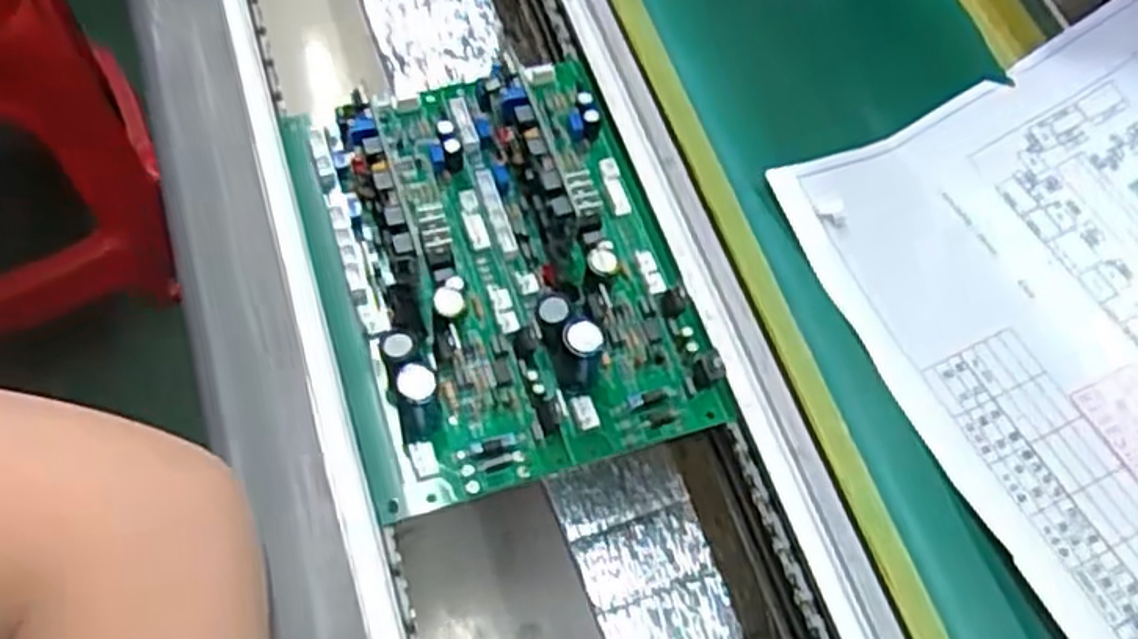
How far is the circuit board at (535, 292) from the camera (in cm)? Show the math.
Opposite edges: (448, 86), (557, 472)
Real size ≈ 15.4 cm
Apparent size = sqrt((557 - 448)^2 + (472 - 86)^2) = 401 px
Focal length ≈ 970 px
Depth = focal length * real size / apparent size = 970 * 15.4 / 401 = 37.3 cm
